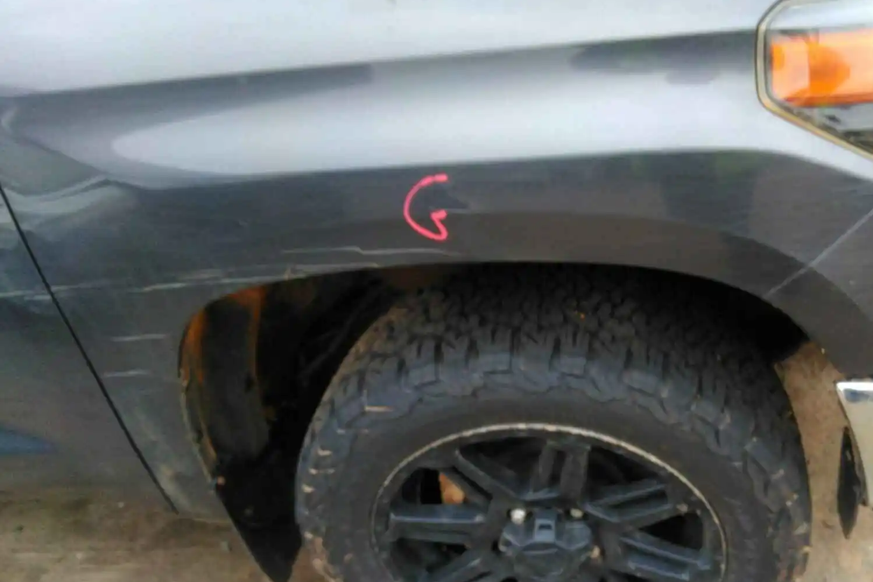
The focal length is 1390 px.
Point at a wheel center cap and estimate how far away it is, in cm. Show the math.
Pixel: (546, 546)
Endpoints: (500, 547), (593, 544)
Apparent span = sqrt((593 - 500)**2 + (547 - 544)**2) = 93 px
Real span ~ 15.9 cm
Distance = focal length * real span / apparent span = 1390 * 15.9 / 93 = 237.6 cm
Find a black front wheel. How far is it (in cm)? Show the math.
Pixel: (556, 478)
Endpoints: (306, 447), (807, 510)
Apparent span = sqrt((807 - 306)**2 + (510 - 447)**2) = 505 px
Real span ~ 83.3 cm
Distance = focal length * real span / apparent span = 1390 * 83.3 / 505 = 229.3 cm
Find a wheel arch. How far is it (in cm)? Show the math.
Pixel: (295, 365)
Endpoints: (188, 415), (761, 298)
Apparent span = sqrt((761 - 188)**2 + (415 - 298)**2) = 585 px
Real span ~ 101.5 cm
Distance = focal length * real span / apparent span = 1390 * 101.5 / 585 = 241.2 cm
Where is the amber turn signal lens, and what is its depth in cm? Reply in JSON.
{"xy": [831, 67], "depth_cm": 186.1}
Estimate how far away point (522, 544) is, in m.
2.39
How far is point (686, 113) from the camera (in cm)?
188.9
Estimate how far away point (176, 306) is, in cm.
207.6
